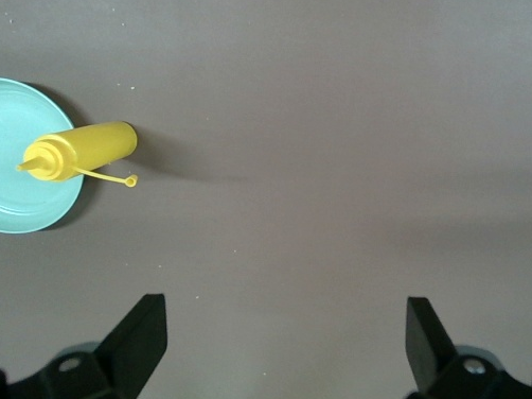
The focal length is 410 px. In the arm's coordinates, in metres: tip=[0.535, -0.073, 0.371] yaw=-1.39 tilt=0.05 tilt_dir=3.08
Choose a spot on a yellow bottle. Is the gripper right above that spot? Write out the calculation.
Yellow bottle: at (61, 155)
Spot straight below the gripper: (309, 156)
Offset right in the picture ~ -0.229 m
Offset up in the picture ~ 0.027 m
Picture right, in the arm's axes = (cos(yaw), sin(yaw)) = (cos(-1.39), sin(-1.39)) = (0.180, -0.984)
Picture up, in the arm's axes = (-sin(yaw), cos(yaw)) = (0.984, 0.180)
Move = offset right * picture right + offset up * picture up = -0.229 * (0.180, -0.984) + 0.027 * (0.984, 0.180) = (-0.015, 0.230) m
Goal = tip + move = (0.535, -0.073) + (-0.015, 0.230) = (0.520, 0.157) m
Length of the move = sqrt((-0.015)**2 + 0.230**2) = 0.230 m
Lined up (within 0.02 m)? 0.230 >= 0.02, so no
